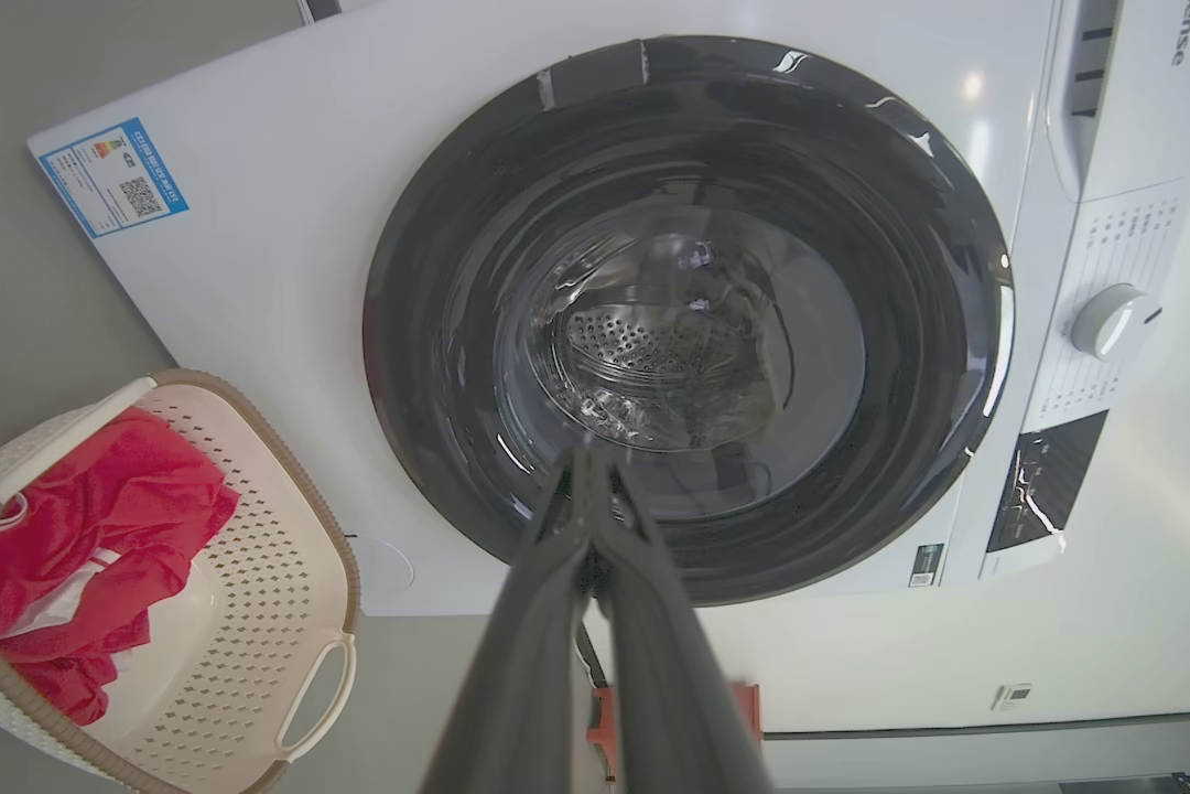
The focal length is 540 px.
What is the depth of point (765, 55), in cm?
30.3
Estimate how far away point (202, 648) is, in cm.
47.8
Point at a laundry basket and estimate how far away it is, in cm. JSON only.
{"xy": [252, 624], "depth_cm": 49.8}
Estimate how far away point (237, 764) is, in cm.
39.2
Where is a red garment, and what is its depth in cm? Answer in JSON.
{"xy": [136, 497], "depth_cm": 37.5}
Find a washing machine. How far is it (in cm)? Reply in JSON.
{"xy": [743, 238], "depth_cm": 38.1}
